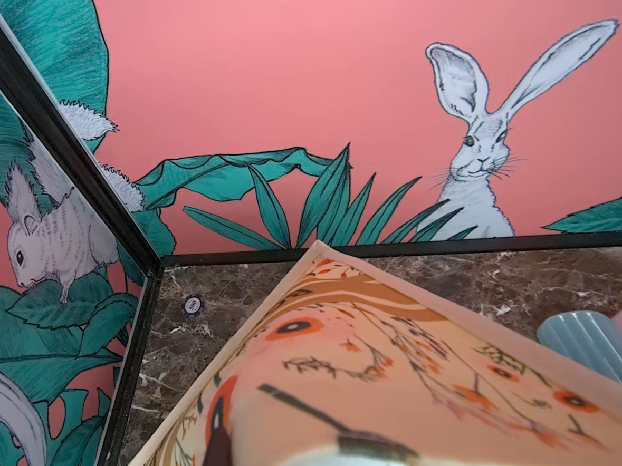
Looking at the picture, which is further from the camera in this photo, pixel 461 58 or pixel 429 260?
pixel 429 260

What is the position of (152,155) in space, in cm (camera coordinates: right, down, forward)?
(-22.8, -10.4, 47.7)

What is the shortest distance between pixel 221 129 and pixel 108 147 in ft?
0.553

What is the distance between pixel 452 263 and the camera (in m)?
0.585

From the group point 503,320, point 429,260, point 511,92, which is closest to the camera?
point 511,92

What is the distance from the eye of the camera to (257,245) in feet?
2.070

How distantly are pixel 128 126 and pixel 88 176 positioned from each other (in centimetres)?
9.8

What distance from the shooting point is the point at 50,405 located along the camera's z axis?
1.279 ft

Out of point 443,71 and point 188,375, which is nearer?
point 443,71

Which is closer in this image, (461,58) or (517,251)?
(461,58)

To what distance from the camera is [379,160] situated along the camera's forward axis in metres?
0.510

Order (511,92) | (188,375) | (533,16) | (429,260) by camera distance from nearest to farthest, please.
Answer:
(533,16), (511,92), (188,375), (429,260)

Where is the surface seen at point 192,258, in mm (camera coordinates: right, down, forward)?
(-230, 45, 648)

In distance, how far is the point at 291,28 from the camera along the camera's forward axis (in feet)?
1.232

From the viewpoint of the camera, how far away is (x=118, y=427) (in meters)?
0.477

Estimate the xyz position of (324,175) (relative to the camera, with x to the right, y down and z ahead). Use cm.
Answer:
(1.3, -7.6, 52.3)

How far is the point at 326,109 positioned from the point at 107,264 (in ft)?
1.344

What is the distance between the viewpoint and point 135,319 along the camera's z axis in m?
0.609

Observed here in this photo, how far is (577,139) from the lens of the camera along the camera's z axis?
506 mm

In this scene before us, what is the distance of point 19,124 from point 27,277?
17.9 cm

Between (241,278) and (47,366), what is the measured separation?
12.11 inches

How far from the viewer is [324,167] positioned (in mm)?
512

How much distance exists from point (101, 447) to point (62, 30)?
54.0 centimetres
